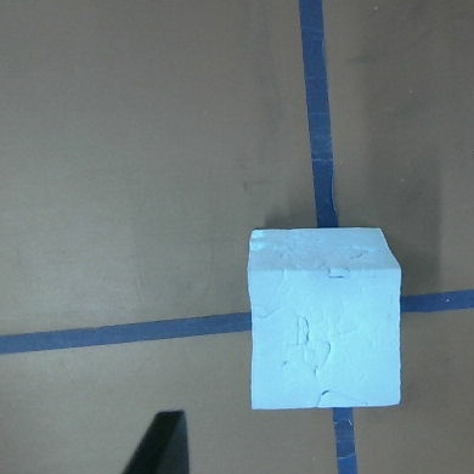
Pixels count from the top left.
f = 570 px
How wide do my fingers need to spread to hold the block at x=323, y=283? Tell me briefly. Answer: About 5.7 cm.
